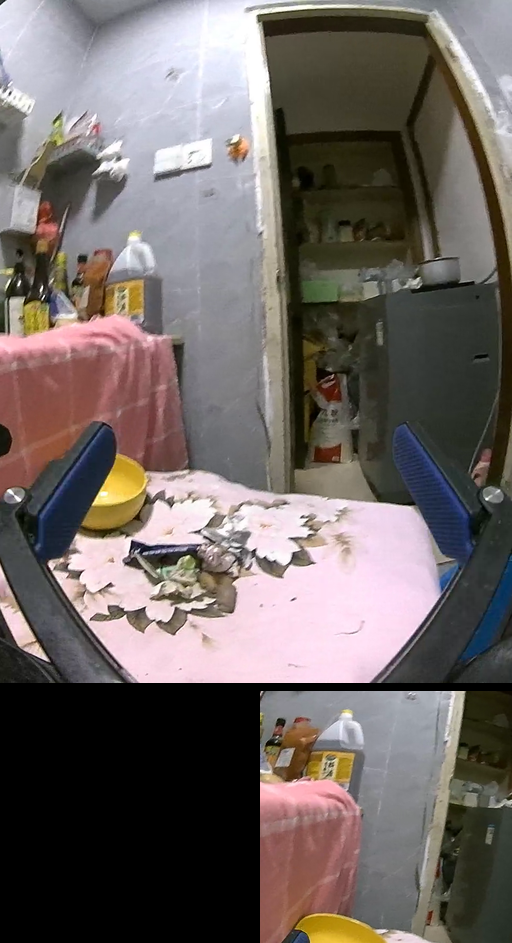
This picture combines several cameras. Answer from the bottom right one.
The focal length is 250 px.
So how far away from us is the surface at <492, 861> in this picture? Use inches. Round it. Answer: 44 in
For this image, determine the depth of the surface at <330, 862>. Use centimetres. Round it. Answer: 40 cm
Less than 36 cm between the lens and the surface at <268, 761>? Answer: no
